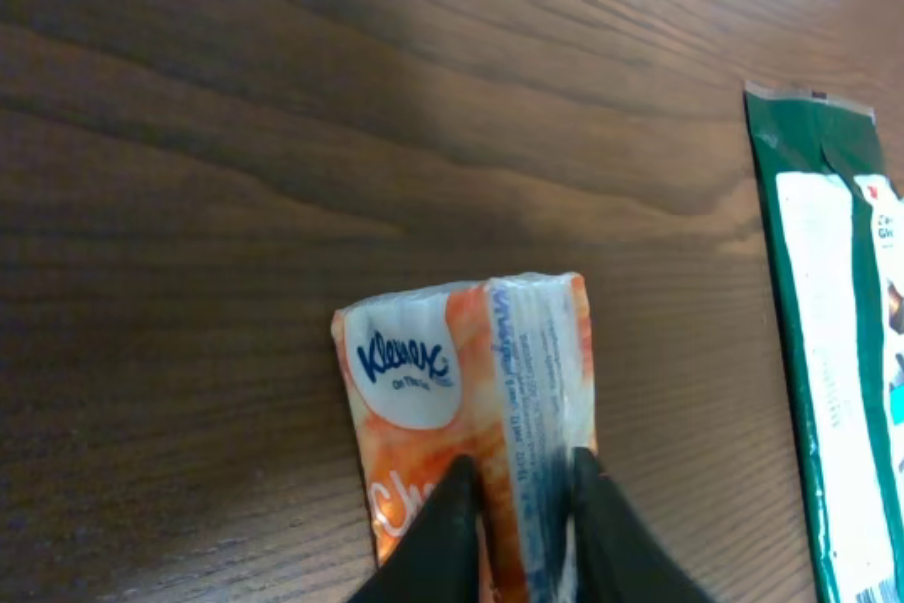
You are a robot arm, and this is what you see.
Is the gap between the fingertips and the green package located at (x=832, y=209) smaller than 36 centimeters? yes
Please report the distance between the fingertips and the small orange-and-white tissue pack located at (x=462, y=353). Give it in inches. ~1.1 inches
